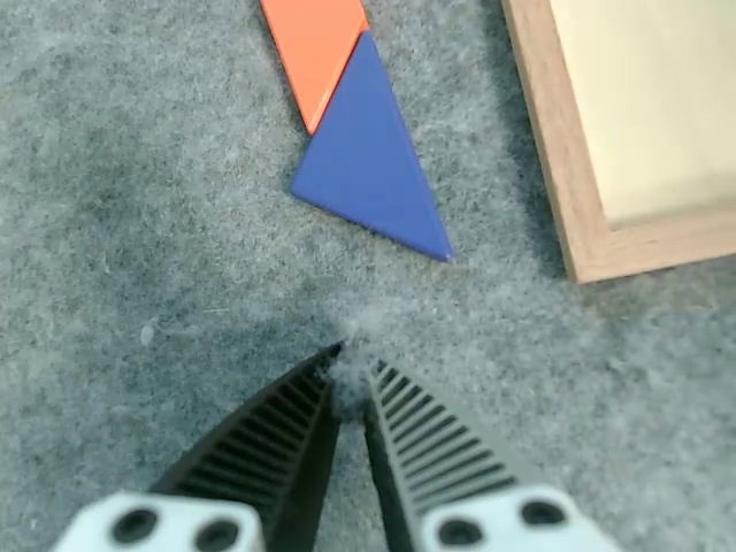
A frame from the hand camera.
* **the point at (x=503, y=464) vs the blue triangle at (x=374, y=173) farther:** the blue triangle at (x=374, y=173)
* **the point at (x=400, y=301) camera depth:** 14 cm
* **the point at (x=568, y=221) distance to camera:** 13 cm
* **the point at (x=304, y=175) depth (from camera):** 14 cm
* **distant one of the point at (x=207, y=452), the point at (x=439, y=64):** the point at (x=439, y=64)
* **the point at (x=651, y=91) camera depth:** 13 cm
* **the blue triangle at (x=374, y=173) ↔ the point at (x=503, y=464) distance:** 8 cm
